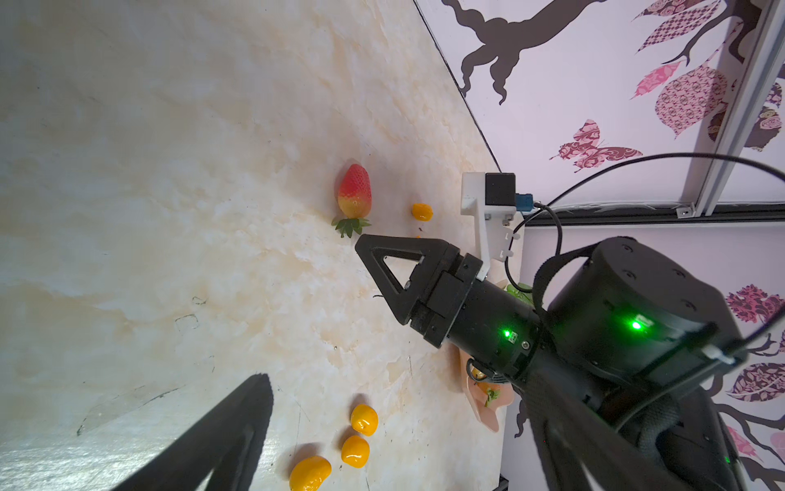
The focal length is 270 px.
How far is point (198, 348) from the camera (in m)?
0.198
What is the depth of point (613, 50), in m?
0.465
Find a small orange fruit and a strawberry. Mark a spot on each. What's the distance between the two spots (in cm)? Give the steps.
Small orange fruit: pixel (355, 451), depth ≈ 29.2 cm
Strawberry: pixel (355, 185), depth ≈ 28.4 cm
Gap across the image ≈ 26.4 cm
Depth gap = 29.2 − 28.4 = 0.8 cm
Straight-line distance = √(gap across the image² + depth gap²) = √(26.4² + 0.8²) = 26.4 cm
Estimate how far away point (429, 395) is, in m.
0.441
